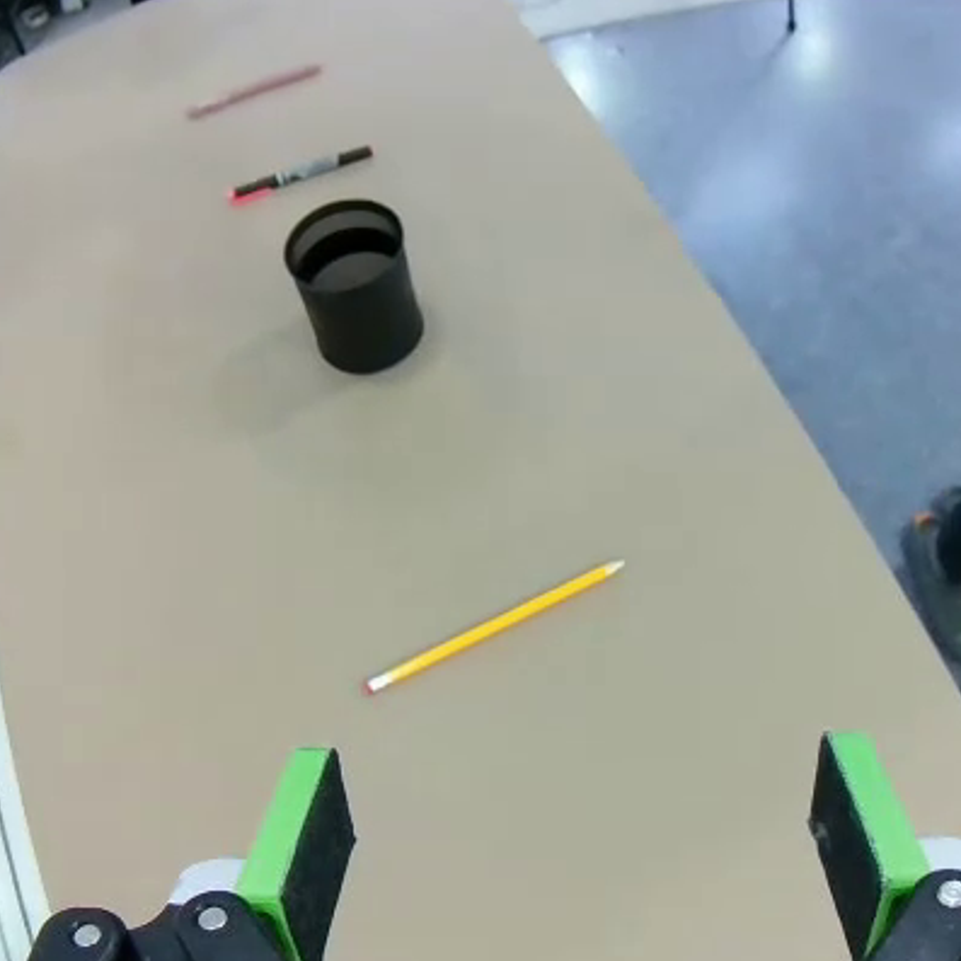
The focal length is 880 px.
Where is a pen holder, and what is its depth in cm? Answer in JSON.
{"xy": [364, 255], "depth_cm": 60.0}
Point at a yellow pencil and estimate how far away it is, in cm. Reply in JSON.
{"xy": [601, 574], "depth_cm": 55.7}
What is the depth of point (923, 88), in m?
2.205
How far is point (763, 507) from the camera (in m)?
0.578
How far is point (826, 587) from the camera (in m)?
0.554
